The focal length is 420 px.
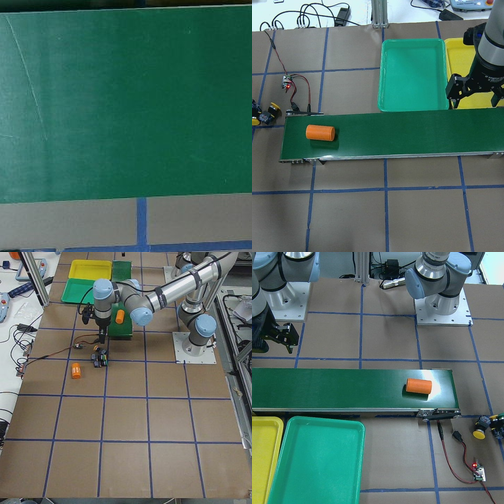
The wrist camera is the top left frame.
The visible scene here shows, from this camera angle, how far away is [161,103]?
0.322 m

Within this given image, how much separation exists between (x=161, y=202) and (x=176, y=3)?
7.61 inches

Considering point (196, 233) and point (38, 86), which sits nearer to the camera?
point (38, 86)

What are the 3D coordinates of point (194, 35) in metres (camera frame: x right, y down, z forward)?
(0.051, -0.067, 0.309)

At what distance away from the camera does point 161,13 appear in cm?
30.3

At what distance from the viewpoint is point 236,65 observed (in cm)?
31.7

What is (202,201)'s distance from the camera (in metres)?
0.425

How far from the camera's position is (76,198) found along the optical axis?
1.114 feet

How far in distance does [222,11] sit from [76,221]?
0.249 metres

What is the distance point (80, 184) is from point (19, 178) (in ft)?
0.160

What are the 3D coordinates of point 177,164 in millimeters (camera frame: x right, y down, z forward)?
(41, 31, 336)

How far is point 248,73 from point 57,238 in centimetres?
25.0

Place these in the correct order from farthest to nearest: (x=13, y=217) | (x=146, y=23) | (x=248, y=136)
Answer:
(x=13, y=217), (x=248, y=136), (x=146, y=23)

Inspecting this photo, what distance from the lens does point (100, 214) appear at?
0.424m

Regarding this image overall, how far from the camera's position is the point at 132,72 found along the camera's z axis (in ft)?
1.031

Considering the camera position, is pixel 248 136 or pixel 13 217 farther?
pixel 13 217

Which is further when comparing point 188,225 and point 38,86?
point 188,225

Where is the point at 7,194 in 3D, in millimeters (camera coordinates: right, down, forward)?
(-95, 55, 336)

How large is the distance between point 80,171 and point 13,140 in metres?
0.058

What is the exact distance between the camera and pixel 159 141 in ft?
1.084

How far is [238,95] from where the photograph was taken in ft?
1.061

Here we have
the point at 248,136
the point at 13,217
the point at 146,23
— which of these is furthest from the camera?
the point at 13,217

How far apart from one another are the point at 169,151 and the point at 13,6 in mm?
185
